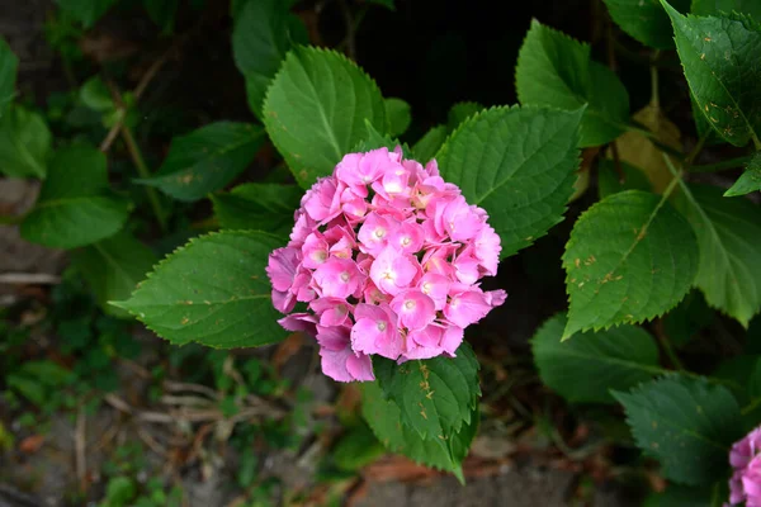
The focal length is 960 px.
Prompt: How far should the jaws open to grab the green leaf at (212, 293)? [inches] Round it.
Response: 3in

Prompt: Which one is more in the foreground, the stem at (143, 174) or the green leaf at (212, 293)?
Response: the green leaf

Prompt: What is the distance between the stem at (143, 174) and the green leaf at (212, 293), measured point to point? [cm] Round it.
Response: 35cm

